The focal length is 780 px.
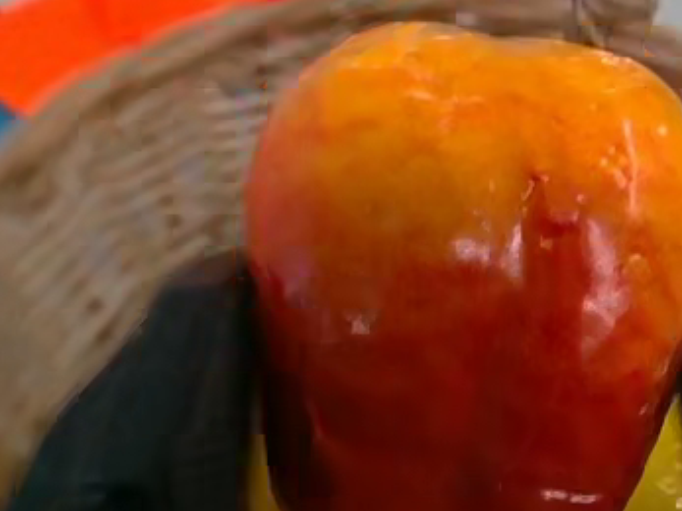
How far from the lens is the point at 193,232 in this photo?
0.247m

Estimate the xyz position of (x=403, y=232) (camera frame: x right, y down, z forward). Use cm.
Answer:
(0.6, -0.2, 7.3)

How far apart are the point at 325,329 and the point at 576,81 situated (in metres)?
0.037

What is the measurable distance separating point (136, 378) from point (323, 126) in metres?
0.031

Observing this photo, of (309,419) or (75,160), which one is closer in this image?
(309,419)

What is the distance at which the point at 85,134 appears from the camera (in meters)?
0.213

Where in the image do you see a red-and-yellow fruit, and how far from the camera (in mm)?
(476,335), 72 mm

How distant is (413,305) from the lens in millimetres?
73

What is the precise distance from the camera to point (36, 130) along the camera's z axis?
0.203 m

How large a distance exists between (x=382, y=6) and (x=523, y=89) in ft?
0.479

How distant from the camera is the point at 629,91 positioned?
3.19 inches

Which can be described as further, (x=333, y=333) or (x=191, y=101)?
(x=191, y=101)

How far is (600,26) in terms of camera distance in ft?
0.633

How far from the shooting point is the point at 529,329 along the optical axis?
72 mm

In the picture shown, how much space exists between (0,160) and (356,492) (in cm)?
15.4

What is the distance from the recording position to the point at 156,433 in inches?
2.59

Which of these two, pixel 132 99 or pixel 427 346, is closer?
pixel 427 346

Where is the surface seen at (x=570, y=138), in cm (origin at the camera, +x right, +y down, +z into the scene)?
(2.3, -1.2, 7.5)
